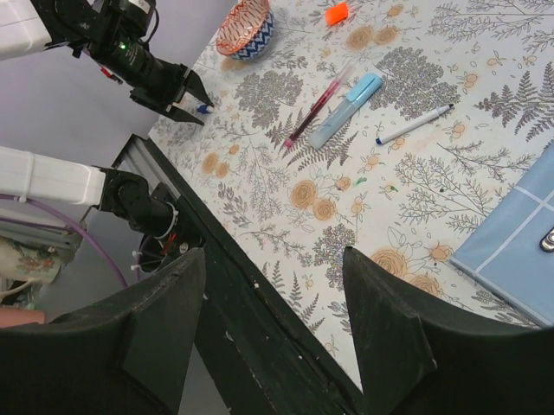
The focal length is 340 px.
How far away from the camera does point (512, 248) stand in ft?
0.938

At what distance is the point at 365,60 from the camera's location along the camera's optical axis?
1.495 ft

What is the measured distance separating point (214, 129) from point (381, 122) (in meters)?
0.318

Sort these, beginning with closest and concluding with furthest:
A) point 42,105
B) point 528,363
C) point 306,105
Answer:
1. point 528,363
2. point 306,105
3. point 42,105

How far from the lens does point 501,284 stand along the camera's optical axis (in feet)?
0.906

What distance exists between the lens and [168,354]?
0.098 metres

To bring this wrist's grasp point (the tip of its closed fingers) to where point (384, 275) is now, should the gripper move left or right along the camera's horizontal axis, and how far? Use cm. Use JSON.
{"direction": "right", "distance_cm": 3.5}

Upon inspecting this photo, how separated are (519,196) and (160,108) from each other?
0.512m

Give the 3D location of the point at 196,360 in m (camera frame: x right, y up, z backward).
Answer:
(-0.111, -0.205, -0.464)

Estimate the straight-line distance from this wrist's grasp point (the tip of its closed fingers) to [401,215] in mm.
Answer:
248

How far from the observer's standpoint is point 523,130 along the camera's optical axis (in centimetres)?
31.5

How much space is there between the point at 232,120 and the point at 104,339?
0.557 metres

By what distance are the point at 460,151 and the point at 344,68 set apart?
20.3 cm

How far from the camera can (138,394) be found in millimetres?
79

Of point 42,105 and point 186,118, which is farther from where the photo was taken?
point 42,105

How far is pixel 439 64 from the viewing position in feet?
1.274

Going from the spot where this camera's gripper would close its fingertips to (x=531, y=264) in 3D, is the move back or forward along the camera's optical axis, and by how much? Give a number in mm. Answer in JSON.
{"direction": "forward", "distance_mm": 125}

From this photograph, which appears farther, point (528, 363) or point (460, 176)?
point (460, 176)

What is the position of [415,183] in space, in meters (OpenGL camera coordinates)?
(0.146, 0.029, -0.361)

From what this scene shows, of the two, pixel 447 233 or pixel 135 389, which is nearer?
pixel 135 389

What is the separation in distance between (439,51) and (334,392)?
15.64 inches

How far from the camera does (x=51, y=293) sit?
80.3 centimetres

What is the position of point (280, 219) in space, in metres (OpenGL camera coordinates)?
(0.004, -0.010, -0.456)

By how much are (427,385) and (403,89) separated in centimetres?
40.4

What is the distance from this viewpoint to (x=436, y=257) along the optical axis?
325mm

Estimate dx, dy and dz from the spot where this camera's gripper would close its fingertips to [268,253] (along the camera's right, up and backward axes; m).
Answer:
(-0.010, -0.037, -0.299)

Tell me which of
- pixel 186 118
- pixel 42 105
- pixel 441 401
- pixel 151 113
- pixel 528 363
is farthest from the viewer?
pixel 151 113
